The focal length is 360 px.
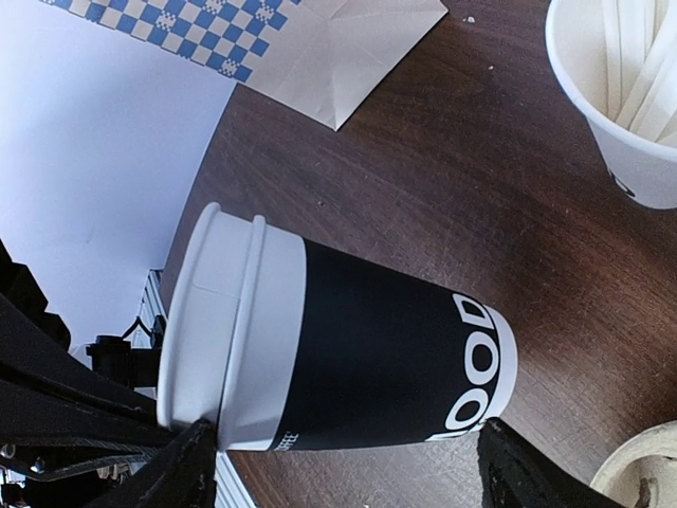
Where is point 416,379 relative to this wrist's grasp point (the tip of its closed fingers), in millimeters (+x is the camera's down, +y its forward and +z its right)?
(-14, 15, 21)

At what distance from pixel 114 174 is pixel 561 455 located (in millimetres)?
654

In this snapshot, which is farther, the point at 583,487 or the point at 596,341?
the point at 596,341

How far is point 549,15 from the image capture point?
0.091 metres

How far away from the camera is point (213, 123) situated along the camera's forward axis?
1.815 feet

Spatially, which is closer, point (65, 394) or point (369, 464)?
point (65, 394)

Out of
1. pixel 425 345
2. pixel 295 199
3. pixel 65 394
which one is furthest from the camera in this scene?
pixel 295 199

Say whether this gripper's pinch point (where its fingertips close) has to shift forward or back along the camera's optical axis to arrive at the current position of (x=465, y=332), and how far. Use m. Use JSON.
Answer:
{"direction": "forward", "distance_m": 0.029}

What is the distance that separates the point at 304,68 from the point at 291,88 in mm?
19

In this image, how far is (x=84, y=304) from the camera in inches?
22.91

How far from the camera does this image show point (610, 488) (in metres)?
0.105

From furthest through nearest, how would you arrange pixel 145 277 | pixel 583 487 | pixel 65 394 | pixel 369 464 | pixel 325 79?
pixel 145 277 → pixel 325 79 → pixel 369 464 → pixel 65 394 → pixel 583 487

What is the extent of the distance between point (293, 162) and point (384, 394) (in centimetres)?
29.7

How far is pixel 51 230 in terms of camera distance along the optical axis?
47.1cm

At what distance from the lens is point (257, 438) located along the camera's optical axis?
92mm

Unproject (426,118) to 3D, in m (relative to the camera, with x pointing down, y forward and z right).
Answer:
(-0.101, 0.255, 0.063)

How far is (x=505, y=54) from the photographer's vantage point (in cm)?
21.3

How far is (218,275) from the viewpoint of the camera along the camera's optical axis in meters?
0.091

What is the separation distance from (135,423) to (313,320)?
6.1 centimetres

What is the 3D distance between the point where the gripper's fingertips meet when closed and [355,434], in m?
0.014

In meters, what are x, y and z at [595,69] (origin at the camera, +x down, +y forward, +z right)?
(-0.075, 0.110, 0.104)

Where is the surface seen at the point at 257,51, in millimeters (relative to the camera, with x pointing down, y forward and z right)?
(-145, 228, -63)

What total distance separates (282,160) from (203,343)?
0.315m

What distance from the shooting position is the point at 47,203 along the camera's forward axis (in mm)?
445

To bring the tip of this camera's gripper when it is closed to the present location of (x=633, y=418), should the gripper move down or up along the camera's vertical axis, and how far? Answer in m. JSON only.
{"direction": "down", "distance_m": 0.035}

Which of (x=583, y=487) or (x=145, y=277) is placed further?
(x=145, y=277)

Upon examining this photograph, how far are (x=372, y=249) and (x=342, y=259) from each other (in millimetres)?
159
